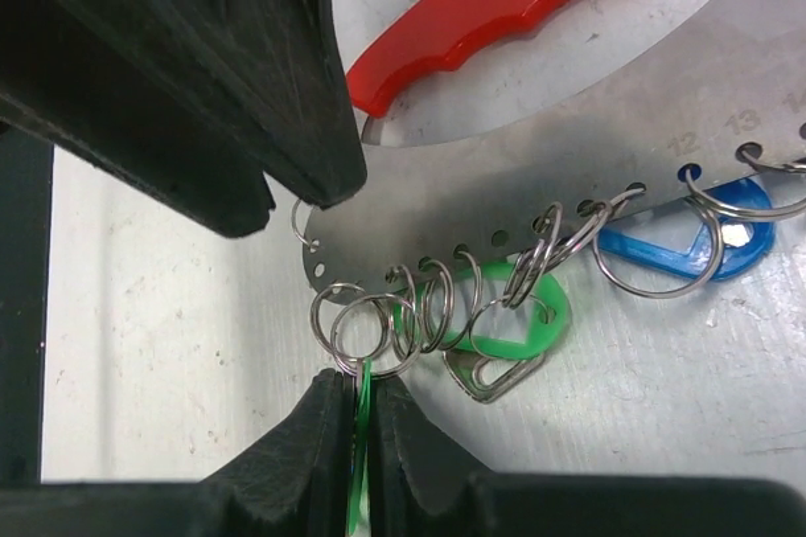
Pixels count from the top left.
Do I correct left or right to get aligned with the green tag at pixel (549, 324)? Right.
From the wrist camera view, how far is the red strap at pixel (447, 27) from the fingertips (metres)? 0.101 m.
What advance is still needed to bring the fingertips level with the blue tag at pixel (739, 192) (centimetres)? 0.6 cm.
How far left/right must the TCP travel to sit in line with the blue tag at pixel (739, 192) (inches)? Right 2.9 in.
